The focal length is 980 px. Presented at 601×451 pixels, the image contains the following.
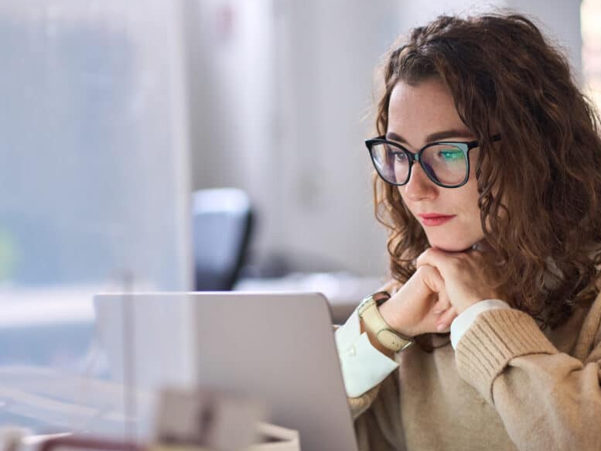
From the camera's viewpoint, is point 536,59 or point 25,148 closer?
point 536,59

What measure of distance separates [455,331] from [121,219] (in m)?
1.41

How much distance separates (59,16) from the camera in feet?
7.10

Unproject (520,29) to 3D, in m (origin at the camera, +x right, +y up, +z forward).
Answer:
(0.30, 0.27, 1.32)

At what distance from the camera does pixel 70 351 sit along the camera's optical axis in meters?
2.08

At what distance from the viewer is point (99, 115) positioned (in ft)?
7.67

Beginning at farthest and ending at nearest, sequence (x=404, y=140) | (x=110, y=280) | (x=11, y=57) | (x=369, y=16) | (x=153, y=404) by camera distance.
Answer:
(x=369, y=16)
(x=110, y=280)
(x=11, y=57)
(x=404, y=140)
(x=153, y=404)

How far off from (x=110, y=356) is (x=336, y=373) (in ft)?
1.02

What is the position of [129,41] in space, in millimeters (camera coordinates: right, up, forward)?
(-420, 453, 2443)

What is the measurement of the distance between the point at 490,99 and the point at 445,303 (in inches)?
10.7

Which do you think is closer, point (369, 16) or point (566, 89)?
point (566, 89)

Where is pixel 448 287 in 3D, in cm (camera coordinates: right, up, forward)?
(19, -8, 122)

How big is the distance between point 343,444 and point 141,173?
163cm

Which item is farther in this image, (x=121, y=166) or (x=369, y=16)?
(x=369, y=16)

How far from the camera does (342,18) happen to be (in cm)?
503

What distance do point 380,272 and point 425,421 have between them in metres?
3.47

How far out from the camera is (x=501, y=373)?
1098 millimetres

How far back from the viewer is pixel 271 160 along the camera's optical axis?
5.17m

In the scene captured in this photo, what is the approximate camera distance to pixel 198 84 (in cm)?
544

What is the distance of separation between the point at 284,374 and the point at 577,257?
1.60ft

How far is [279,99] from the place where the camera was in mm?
5115

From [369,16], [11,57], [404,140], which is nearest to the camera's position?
[404,140]

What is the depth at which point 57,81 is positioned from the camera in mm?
2172
